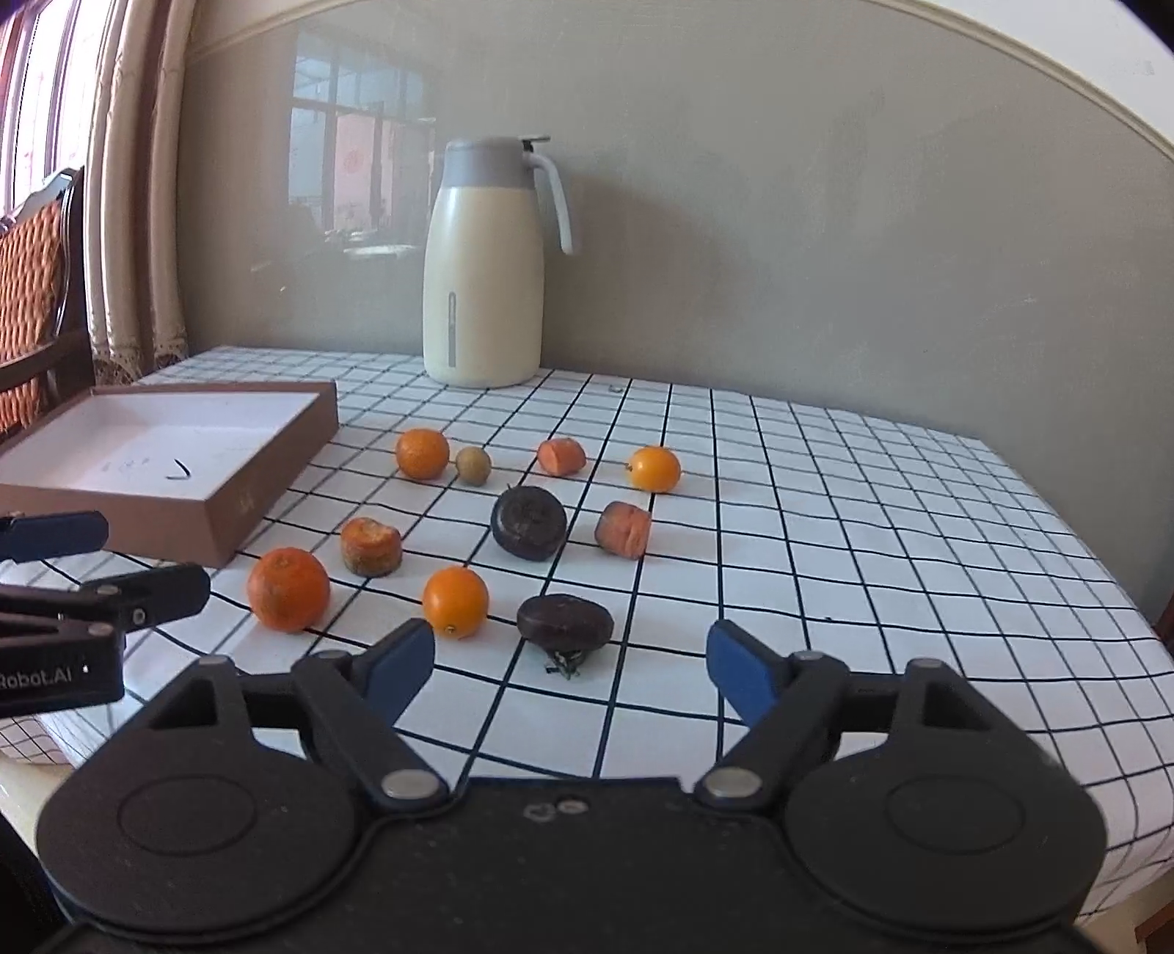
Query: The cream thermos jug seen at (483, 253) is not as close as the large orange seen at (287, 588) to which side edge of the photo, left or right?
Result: left
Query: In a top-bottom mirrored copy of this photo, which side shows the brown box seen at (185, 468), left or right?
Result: left
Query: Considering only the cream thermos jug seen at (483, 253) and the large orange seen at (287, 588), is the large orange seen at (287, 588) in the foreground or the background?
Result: the foreground
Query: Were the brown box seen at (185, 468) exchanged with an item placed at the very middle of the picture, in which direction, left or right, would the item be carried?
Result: left
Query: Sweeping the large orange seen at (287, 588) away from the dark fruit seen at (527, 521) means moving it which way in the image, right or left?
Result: left
